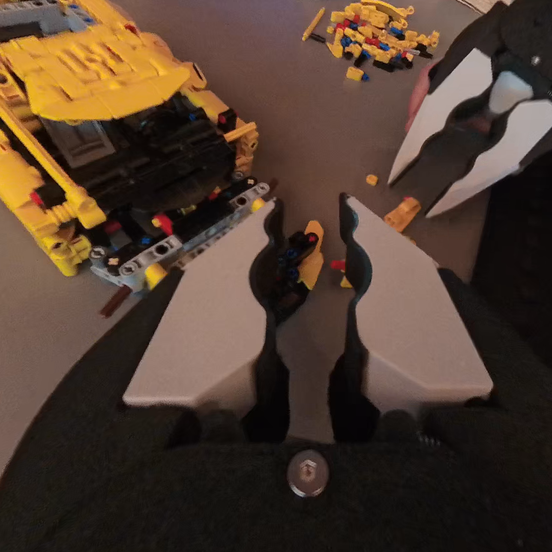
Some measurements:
Query: How far back from the lens is the spot at (47, 74)? Tell me briefly.
Result: About 15.1 centimeters.
Query: From this vantage point, how far off is the spot at (180, 543)? Tell me briefly.
Result: Somewhere near 4.9 centimeters.
Query: Which has the larger distance to the camera, the big yellow toy car at (74, 106) or the grey table at (305, 97)? Answer in a sentence.
Result: The grey table is deeper.
Query: Work out which of the spot at (118, 223) and the spot at (517, 184) is closer to the camera. Tell me briefly.
Result: The spot at (118, 223), I think.
